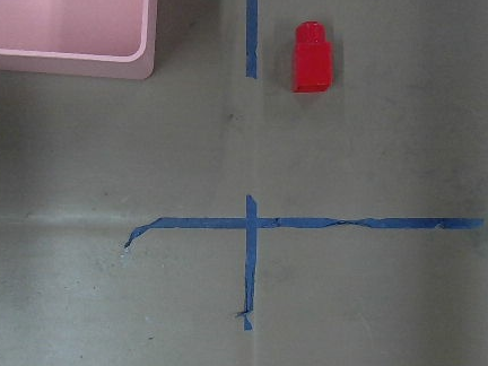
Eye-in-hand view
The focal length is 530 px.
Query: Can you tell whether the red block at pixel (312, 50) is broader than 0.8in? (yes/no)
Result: Yes
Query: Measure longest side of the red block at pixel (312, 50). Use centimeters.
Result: About 6.2cm.
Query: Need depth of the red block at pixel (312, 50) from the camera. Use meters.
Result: Depth: 0.458m.
